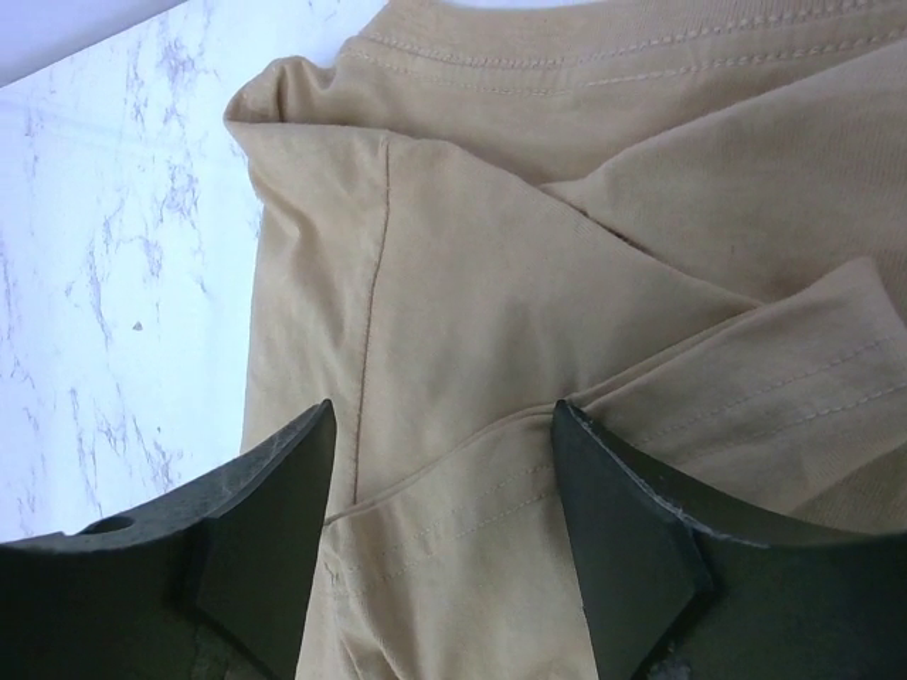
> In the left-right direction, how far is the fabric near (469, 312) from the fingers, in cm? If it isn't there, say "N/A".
0.8 cm to the right
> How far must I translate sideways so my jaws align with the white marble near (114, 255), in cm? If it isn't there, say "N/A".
20.3 cm to the left
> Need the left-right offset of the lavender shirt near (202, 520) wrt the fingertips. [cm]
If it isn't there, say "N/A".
N/A
